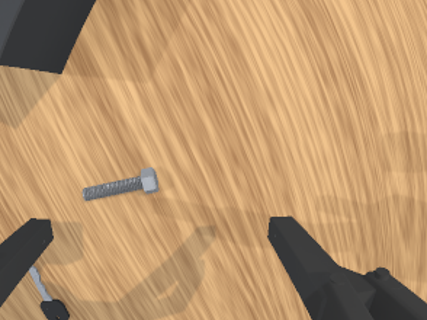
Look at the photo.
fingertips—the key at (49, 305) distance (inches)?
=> 5.4 in in a straight line.
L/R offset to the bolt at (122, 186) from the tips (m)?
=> Should be 0.023 m to the left.
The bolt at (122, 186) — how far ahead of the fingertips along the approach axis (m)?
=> 0.049 m more.
